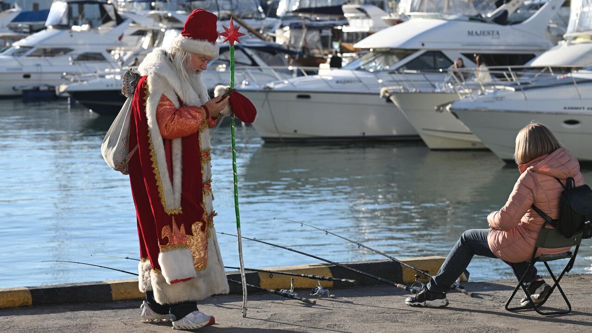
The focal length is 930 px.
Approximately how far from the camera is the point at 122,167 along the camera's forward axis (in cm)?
503

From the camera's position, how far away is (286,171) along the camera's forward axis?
1744 centimetres

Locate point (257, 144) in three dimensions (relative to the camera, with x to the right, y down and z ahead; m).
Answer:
(-0.91, -0.53, 22.03)

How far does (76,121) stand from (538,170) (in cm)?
2430

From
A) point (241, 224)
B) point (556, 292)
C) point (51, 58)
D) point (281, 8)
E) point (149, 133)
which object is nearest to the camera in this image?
point (149, 133)

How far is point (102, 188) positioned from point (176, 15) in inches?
691

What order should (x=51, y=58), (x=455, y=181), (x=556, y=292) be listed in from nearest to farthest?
(x=556, y=292) → (x=455, y=181) → (x=51, y=58)

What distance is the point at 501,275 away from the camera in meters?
8.99

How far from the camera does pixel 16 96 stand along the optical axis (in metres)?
37.0

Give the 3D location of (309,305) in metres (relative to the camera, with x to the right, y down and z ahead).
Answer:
(0.08, 0.84, 5.60)

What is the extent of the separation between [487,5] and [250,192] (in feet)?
34.0

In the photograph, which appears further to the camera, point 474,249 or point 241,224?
point 241,224

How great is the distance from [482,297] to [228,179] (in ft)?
34.7

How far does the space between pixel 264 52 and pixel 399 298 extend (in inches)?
980

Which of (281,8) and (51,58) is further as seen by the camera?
(281,8)

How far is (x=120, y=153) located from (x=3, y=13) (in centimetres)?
6768

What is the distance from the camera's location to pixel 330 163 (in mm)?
18281

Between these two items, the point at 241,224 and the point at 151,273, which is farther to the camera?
the point at 241,224

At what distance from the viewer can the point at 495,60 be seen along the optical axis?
70.7ft

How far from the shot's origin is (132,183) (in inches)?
198

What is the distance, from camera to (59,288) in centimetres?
567

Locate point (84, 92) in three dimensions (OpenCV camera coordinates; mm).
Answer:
(-6501, -2286, 28719)

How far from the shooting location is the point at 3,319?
529 cm
